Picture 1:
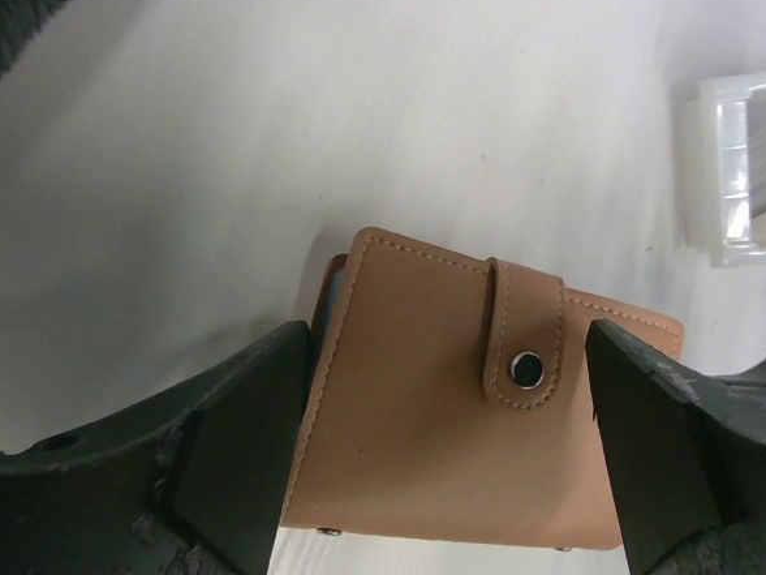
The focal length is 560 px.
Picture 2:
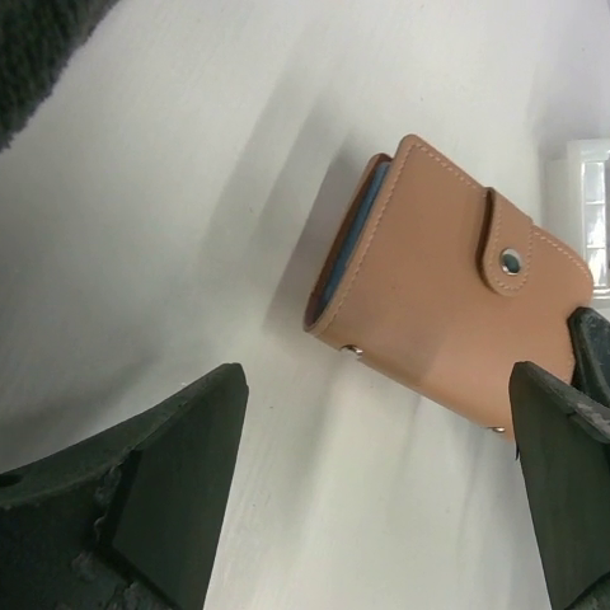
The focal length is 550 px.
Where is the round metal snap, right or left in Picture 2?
right
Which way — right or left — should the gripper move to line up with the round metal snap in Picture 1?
right
